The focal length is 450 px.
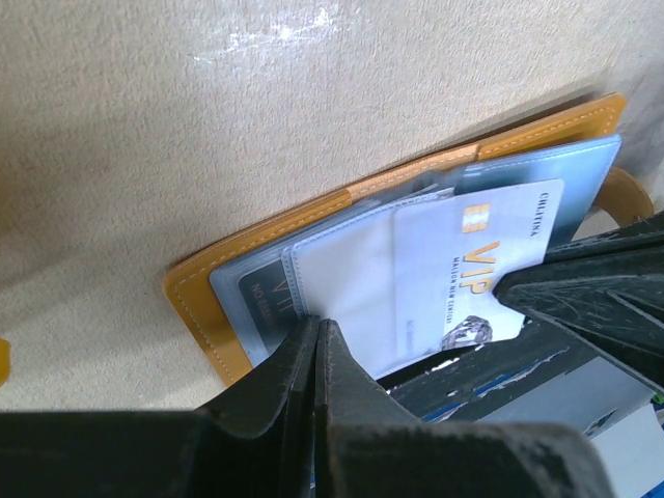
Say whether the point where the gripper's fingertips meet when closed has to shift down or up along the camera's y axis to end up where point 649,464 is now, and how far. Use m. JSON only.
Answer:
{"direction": "down", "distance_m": 1.072}

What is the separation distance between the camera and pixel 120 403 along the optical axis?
0.146 meters

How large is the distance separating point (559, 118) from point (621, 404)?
2.226ft

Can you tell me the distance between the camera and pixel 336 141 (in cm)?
11.8

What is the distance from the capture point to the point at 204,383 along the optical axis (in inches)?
6.34

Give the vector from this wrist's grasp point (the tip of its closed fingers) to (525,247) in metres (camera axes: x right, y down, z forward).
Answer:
(0.073, -0.026, 0.007)

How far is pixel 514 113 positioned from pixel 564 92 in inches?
0.85

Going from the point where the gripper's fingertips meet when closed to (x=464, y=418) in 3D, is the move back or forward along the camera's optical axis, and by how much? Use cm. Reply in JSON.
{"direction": "forward", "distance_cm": 16.7}

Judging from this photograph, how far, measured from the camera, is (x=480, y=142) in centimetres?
13.8

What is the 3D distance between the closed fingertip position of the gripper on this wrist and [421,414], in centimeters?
16.5

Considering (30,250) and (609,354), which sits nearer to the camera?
(30,250)

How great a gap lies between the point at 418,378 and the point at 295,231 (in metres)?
0.149

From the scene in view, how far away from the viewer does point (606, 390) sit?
0.519 metres

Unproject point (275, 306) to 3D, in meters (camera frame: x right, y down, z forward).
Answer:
(-0.017, 0.018, 0.138)

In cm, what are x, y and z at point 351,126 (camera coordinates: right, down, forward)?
(0.5, -3.2, 11.7)

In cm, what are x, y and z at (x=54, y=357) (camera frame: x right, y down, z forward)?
(-7.5, 2.9, 12.2)

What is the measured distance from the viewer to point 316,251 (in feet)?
0.431

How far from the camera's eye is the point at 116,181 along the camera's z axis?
98mm

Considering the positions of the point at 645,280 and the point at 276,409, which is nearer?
the point at 276,409

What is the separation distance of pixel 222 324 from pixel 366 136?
0.070 metres

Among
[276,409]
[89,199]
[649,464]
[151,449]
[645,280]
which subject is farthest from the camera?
[649,464]

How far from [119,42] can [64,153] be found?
0.025 m

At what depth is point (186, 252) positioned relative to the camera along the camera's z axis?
0.391 feet

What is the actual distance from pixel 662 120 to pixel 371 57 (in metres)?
0.159

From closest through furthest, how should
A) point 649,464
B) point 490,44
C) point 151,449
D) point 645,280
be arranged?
1. point 151,449
2. point 490,44
3. point 645,280
4. point 649,464

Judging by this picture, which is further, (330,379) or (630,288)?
(630,288)

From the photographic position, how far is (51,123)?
0.279 ft
